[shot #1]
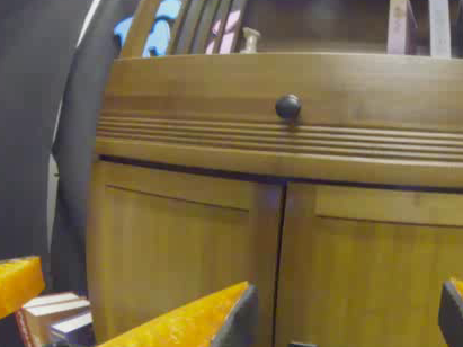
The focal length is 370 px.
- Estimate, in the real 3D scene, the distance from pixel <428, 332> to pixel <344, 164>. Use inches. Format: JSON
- {"result_in": 8.2}
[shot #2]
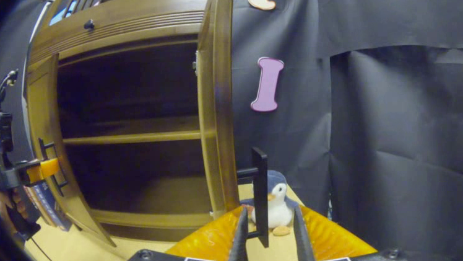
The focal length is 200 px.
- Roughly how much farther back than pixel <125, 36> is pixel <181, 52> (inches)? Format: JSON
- {"result_in": 4.9}
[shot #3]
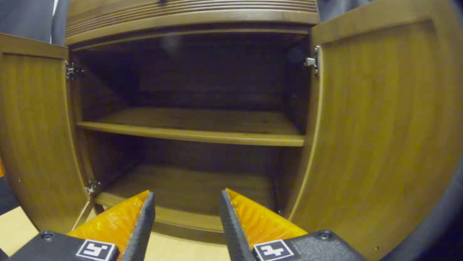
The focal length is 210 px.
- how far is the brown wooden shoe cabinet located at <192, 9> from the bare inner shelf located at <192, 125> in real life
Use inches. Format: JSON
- {"result_in": 10.5}
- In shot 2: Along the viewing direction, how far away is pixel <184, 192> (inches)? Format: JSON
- {"result_in": 26.0}
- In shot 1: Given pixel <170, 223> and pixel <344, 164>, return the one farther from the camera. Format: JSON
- {"result": "pixel <170, 223>"}
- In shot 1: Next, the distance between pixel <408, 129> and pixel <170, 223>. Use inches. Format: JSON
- {"result_in": 10.8}
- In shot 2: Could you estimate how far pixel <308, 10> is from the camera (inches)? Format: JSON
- {"result_in": 34.4}
